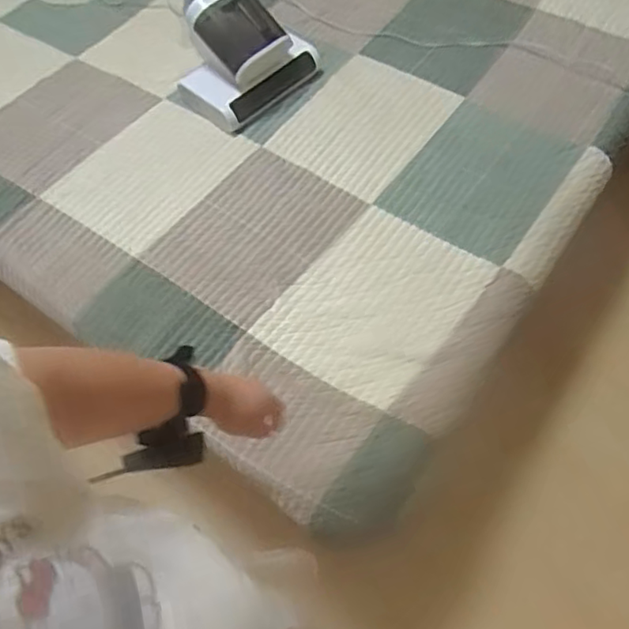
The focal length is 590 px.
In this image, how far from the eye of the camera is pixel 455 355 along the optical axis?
0.95 metres

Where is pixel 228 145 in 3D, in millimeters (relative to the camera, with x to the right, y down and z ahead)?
(-172, -349, 1190)

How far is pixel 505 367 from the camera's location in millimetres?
1435

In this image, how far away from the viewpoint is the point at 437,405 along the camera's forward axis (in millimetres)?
914

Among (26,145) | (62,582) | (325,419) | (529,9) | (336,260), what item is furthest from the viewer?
(529,9)

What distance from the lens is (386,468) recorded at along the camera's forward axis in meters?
0.88

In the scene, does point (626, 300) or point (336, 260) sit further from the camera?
point (626, 300)

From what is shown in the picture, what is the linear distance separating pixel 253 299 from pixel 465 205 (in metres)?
0.43

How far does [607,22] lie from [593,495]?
106.3cm

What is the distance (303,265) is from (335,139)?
0.31 m

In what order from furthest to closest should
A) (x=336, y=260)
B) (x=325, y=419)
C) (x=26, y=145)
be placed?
(x=26, y=145), (x=336, y=260), (x=325, y=419)

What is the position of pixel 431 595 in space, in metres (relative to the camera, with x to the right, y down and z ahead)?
(0.269, 0.630, 1.349)

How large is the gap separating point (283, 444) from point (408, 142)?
654 mm

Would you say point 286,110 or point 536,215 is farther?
point 286,110

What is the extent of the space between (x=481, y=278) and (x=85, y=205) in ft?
2.48

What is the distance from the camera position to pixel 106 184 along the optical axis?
3.809ft

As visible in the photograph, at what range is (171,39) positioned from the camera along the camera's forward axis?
124.1cm

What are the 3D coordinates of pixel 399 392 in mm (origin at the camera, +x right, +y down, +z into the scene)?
(136, 119, 925)

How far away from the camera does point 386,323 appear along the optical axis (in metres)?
0.98

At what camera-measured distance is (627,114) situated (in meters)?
1.14

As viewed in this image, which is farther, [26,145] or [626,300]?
[626,300]

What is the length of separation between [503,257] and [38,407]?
0.92 meters

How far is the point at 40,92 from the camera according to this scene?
126.2 cm
